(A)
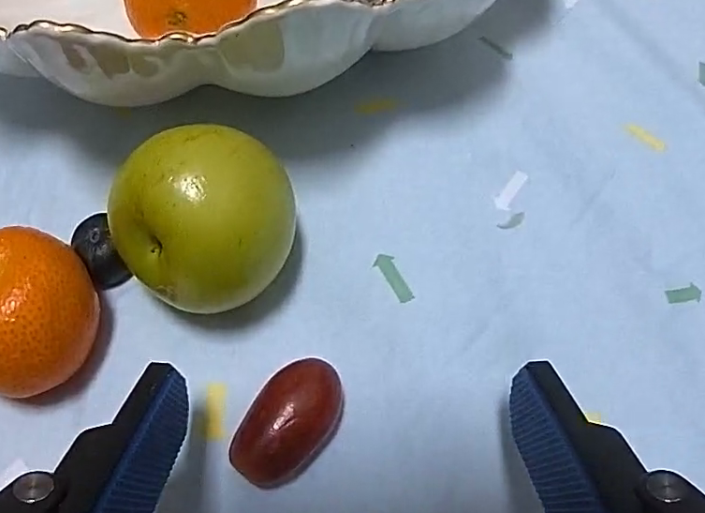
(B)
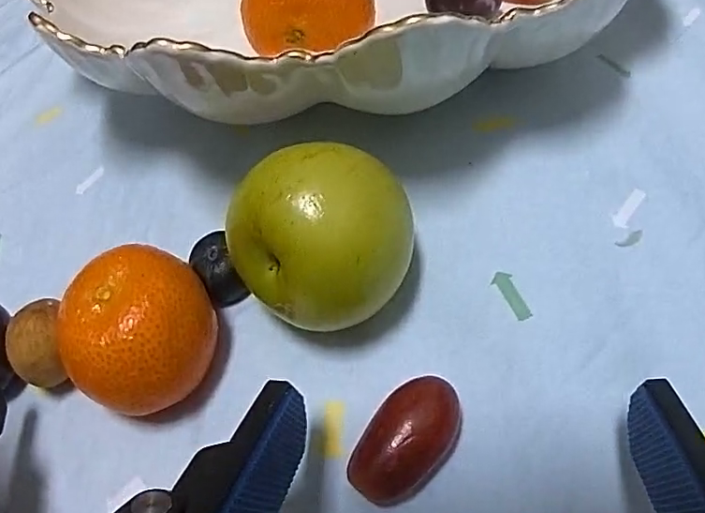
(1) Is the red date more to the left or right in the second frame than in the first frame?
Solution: Right
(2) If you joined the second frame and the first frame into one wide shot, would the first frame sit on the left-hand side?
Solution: No
